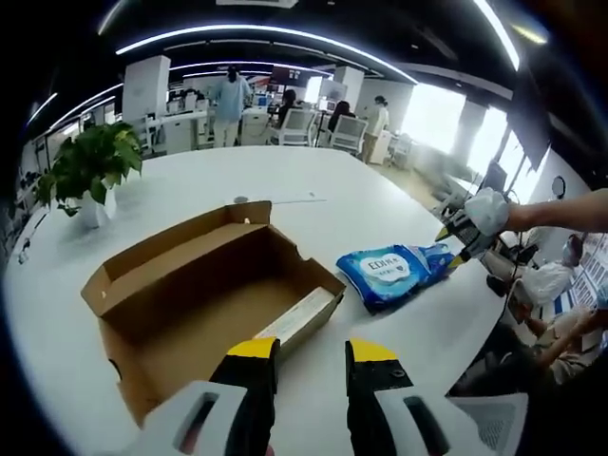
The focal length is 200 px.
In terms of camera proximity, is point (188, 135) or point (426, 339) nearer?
point (426, 339)

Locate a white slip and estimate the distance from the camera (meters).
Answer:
(296,322), 0.219 meters

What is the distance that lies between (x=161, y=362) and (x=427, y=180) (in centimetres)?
464.5

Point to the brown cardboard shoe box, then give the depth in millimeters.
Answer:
(199, 285), 252 millimeters

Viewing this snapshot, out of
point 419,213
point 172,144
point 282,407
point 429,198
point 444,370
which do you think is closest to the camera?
point 282,407

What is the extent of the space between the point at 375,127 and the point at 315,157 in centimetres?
255.9

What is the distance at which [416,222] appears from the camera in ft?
1.992

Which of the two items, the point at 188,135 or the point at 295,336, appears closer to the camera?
the point at 295,336

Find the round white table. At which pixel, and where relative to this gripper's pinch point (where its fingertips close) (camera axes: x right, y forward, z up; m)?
[313, 180], offset (0.005, 0.552, 0.285)

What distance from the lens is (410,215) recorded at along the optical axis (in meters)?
0.642

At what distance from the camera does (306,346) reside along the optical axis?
0.854 feet

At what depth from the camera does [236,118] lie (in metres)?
2.039

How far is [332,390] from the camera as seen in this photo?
0.709 ft

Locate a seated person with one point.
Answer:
(551,285)

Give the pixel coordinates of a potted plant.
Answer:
[91,172]

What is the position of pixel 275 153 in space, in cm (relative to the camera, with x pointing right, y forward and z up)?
(-17.5, 85.3, 44.2)

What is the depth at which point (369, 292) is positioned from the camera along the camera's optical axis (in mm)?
296

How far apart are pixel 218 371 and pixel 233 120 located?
276.9 centimetres

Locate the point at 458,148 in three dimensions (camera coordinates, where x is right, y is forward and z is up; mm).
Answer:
(2955, 2906, 2021)

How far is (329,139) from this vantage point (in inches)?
103.77

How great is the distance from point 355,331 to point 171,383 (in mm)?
286

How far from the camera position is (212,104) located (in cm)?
183.8
